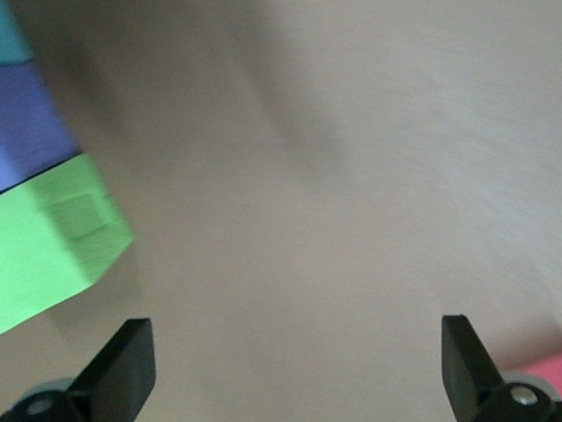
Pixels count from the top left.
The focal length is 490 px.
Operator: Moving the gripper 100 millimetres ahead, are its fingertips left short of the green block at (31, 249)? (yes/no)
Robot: No
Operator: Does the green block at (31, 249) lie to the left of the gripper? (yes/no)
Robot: Yes
